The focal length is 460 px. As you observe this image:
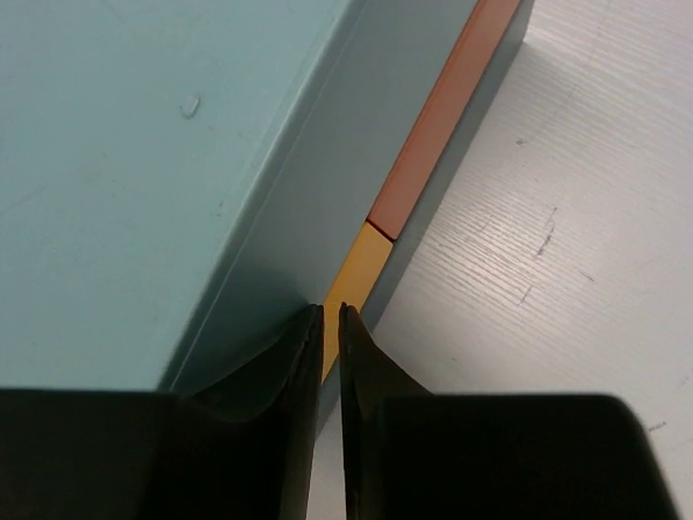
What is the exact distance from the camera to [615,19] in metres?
0.292

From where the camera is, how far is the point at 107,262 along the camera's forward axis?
93 millimetres

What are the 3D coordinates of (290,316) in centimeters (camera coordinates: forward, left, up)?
(13.2, 1.6, -1.6)

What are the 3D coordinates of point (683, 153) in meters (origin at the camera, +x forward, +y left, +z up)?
(0.276, -0.208, 0.066)

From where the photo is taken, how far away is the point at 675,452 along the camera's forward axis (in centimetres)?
26.3

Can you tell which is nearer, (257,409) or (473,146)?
(257,409)

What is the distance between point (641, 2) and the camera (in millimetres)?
289

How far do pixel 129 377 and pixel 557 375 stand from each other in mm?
266

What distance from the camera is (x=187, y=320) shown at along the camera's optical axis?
0.086m

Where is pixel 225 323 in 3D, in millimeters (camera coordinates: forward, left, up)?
(97, 26, -13)

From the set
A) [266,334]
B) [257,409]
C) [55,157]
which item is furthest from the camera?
[266,334]

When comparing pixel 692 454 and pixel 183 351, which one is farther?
pixel 692 454

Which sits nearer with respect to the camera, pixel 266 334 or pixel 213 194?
pixel 213 194

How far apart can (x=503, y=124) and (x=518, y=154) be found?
23 mm

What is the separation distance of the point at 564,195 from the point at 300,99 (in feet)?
0.836

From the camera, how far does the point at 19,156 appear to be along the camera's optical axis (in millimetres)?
102

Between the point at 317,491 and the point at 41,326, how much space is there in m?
0.264

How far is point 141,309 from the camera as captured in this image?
0.294ft

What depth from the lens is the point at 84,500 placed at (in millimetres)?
29

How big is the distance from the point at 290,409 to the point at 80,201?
62 mm

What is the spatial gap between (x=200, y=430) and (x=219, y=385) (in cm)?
4.2

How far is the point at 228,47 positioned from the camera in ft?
0.291

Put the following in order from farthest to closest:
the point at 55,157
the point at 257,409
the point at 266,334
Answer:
the point at 266,334 → the point at 55,157 → the point at 257,409
